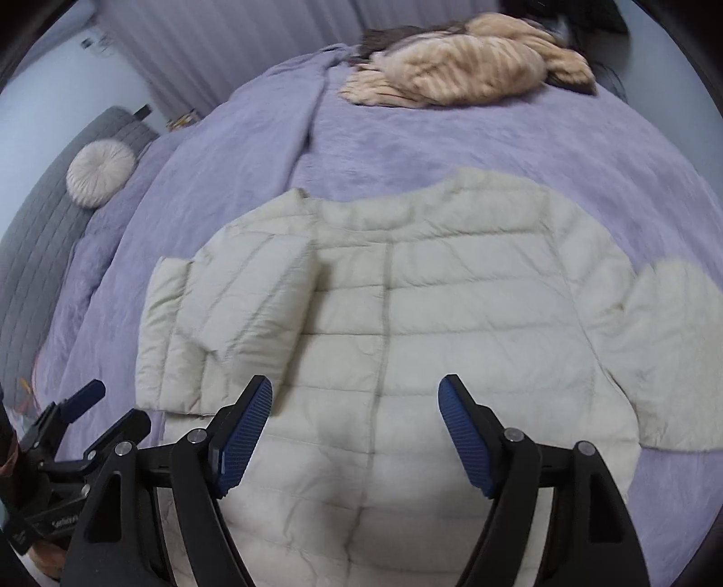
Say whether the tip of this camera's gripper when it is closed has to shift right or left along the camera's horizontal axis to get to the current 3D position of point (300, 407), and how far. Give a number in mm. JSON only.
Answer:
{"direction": "left", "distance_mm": 39}

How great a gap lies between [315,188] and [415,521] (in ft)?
1.15

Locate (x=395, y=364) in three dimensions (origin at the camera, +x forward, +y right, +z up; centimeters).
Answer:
(18.5, 2.8, -3.9)

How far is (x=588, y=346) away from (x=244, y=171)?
1.634 feet

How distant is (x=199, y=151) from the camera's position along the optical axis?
563 mm

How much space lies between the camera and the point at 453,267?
0.20 m

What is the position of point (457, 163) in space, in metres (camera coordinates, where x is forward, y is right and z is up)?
(0.265, 0.117, 0.162)

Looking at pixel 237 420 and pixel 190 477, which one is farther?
pixel 237 420

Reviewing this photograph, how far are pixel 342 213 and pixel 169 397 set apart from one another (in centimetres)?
25.0

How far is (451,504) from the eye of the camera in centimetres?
12.5

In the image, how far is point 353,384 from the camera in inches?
7.34

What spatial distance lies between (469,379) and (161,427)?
29.4 centimetres

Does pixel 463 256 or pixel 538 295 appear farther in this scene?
pixel 463 256

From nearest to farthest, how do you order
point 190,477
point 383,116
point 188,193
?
point 190,477 → point 383,116 → point 188,193

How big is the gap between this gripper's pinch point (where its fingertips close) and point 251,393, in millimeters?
52

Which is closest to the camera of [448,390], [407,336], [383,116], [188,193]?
[448,390]

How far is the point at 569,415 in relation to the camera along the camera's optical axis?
12.5cm

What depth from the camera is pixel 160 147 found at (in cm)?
89.3

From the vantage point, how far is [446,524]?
4.70 inches

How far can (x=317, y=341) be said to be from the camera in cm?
21.0

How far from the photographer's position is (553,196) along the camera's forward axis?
7.31 inches

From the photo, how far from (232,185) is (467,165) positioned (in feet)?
1.15

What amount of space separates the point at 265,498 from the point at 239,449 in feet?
0.39

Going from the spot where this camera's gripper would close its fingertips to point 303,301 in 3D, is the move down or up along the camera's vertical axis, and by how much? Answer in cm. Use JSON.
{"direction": "up", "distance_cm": 4.1}

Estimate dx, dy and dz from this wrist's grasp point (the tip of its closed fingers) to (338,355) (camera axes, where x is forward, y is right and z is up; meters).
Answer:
(0.071, -0.012, 0.002)

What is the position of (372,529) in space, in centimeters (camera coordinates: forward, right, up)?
(13.0, 1.1, -13.7)

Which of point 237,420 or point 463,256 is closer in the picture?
point 237,420
